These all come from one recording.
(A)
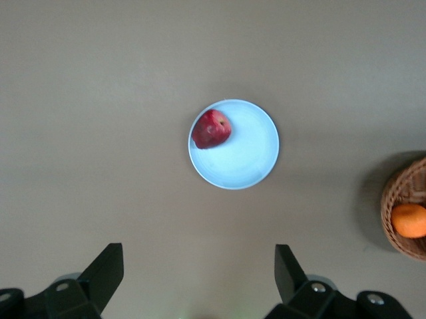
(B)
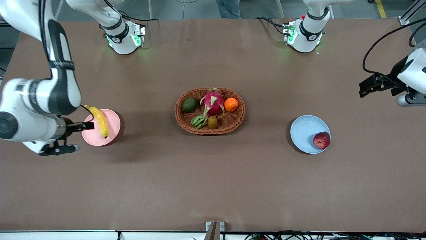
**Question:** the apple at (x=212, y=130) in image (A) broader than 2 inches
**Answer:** Yes

